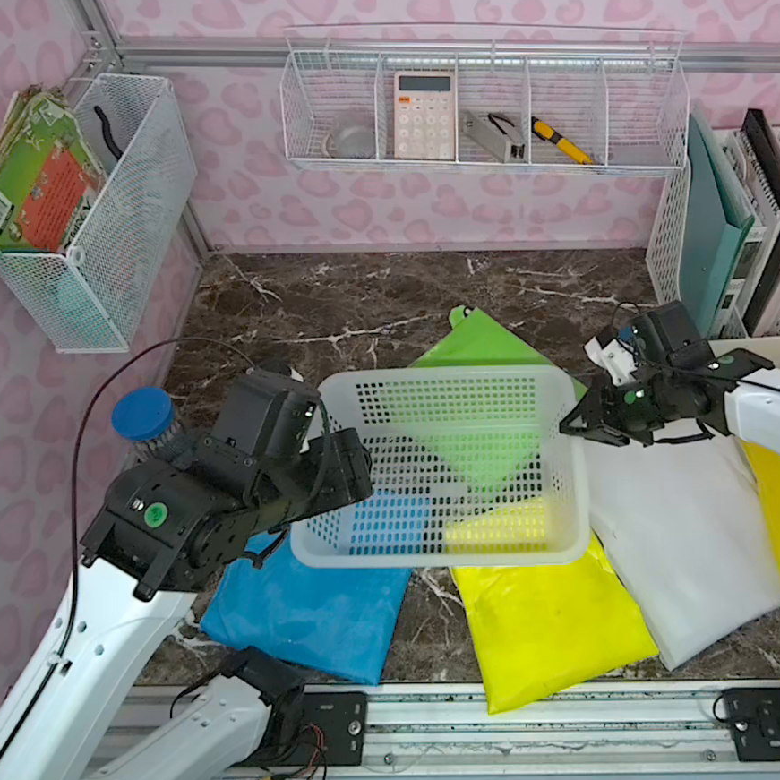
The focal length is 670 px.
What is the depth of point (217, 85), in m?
1.030
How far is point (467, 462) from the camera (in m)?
0.929
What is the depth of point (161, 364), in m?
1.133
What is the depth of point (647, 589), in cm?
81.5
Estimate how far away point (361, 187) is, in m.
1.176
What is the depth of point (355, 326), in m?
1.124
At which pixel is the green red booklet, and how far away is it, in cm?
(43, 170), 74.5 cm
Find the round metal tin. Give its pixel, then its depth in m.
(346, 141), 0.953 m
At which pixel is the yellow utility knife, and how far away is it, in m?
(539, 127), 1.007 m
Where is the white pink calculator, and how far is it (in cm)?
(424, 108), 96.6 cm
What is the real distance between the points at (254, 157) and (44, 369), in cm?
45.9
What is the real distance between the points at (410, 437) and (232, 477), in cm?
50.0
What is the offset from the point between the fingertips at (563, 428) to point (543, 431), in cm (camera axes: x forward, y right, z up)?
8.7, -1.9, -2.0
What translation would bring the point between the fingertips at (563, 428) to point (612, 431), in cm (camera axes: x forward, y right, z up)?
-8.8, 4.6, 1.3
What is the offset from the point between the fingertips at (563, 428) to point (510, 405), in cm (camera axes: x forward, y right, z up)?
8.0, -6.5, 1.8
